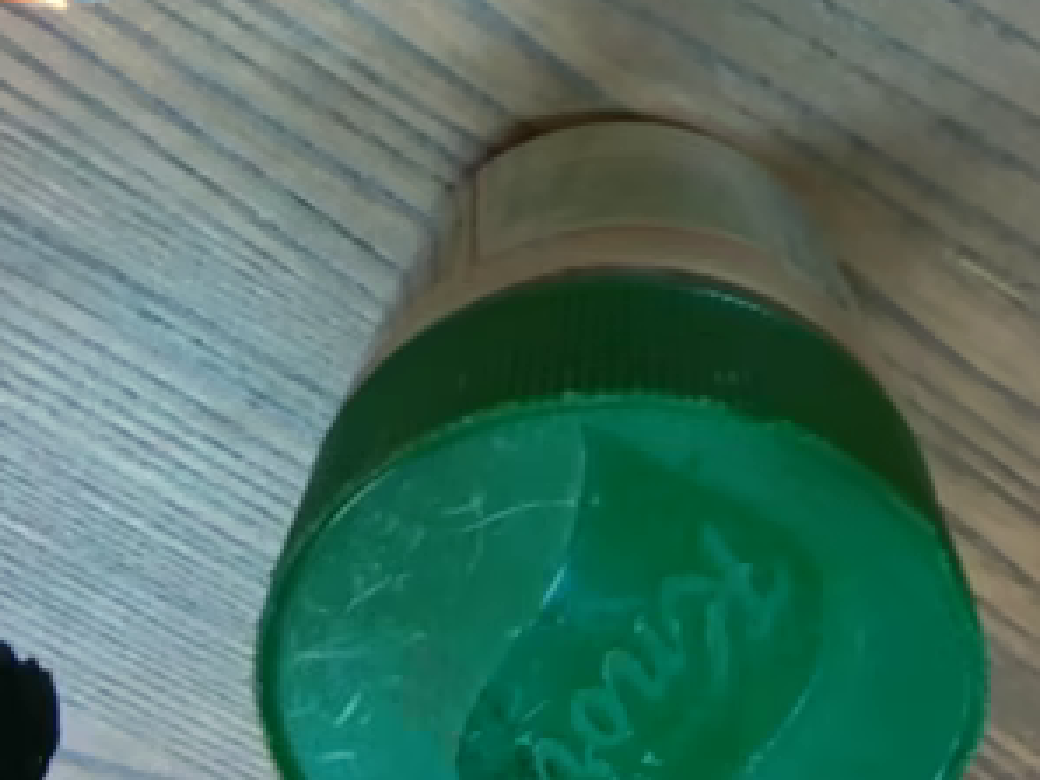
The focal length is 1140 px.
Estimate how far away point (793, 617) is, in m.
0.097
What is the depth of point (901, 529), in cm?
9.3
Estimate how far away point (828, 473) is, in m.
0.092
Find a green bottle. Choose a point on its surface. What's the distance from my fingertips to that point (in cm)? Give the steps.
Where the fingertips would meet: at (586, 709), depth ≈ 9.5 cm
Green bottle: at (625, 659), depth ≈ 9.9 cm
Ahead = object depth - fingertip depth = 9.9 - 9.5 = 0.4 cm
Right of the fingertips ≈ 0.3 cm
Down from the fingertips ≈ -0.3 cm
Distance = sqrt(ahead^2 + right^2 + down^2) = sqrt(0.4^2 + 0.3^2 + (-0.3)^2) = 0.6 cm
